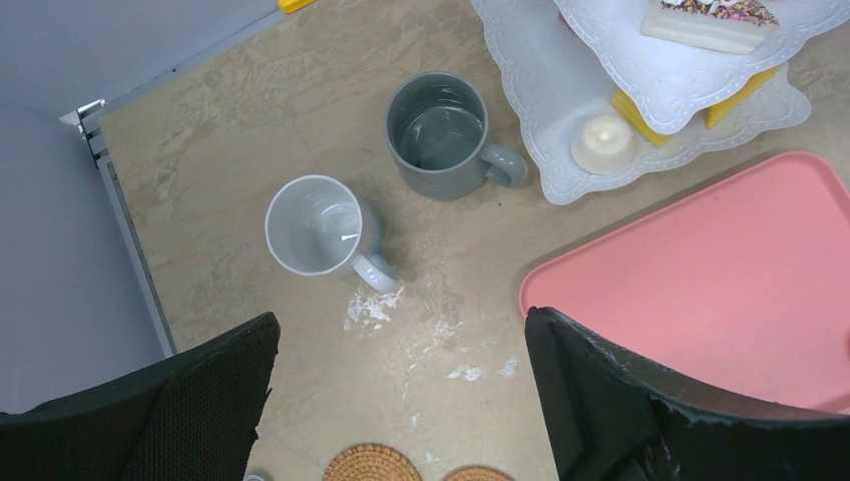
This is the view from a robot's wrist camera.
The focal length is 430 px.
Increasing the gripper's distance from the white mug at <323, 224> requires a lateral move to the right.
Keeping the gripper fixed, to line up with it the grey mug at <447, 155> would have to be pushed in this view to the left.
